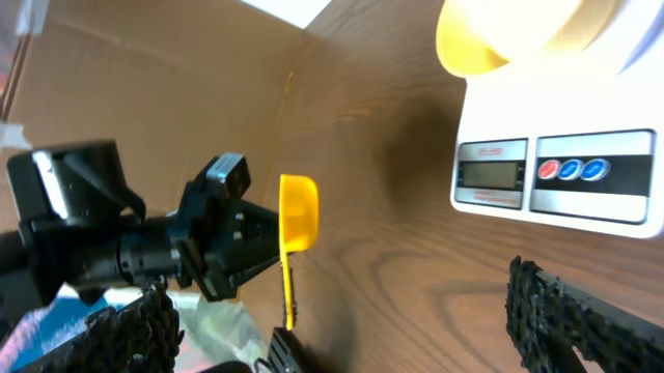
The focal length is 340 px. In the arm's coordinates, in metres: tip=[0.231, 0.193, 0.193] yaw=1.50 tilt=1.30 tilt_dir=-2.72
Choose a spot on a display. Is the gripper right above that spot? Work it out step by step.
Display: pixel (492, 174)
Where the gripper would land: (663, 359)
Error right in the picture ≈ -0.043 m
Error up in the picture ≈ 0.138 m
Picture right, in the arm's axes = (cos(yaw), sin(yaw)) = (cos(1.50), sin(1.50)) = (0.071, 0.997)
Picture up, in the arm's axes = (-sin(yaw), cos(yaw)) = (-0.997, 0.071)
Move = error right · picture right + error up · picture up = -0.043 · (0.071, 0.997) + 0.138 · (-0.997, 0.071) = (-0.141, -0.033) m
New position = tip + move = (0.231, 0.193) + (-0.141, -0.033) = (0.090, 0.160) m
Distance to move = √((-0.141)² + (-0.033)²) = 0.145 m
Lined up (within 0.02 m)? 0.145 ≥ 0.02, so no
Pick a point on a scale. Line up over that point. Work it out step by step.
Scale: pixel (558, 156)
Where the gripper would land: (663, 359)
Error right in the picture ≈ 0.007 m, after correcting for the viewing angle (in raw pixels, the point is left of the landing spot)
Error up in the picture ≈ 0.122 m
Picture right, in the arm's axes = (cos(yaw), sin(yaw)) = (cos(1.50), sin(1.50)) = (0.071, 0.997)
Picture up, in the arm's axes = (-sin(yaw), cos(yaw)) = (-0.997, 0.071)
Move = error right · picture right + error up · picture up = 0.007 · (0.071, 0.997) + 0.122 · (-0.997, 0.071) = (-0.121, 0.016) m
New position = tip + move = (0.231, 0.193) + (-0.121, 0.016) = (0.110, 0.209) m
Distance to move = √((-0.121)² + 0.016²) = 0.122 m
Lined up before moving (within 0.02 m)? 0.122 ≥ 0.02, so no
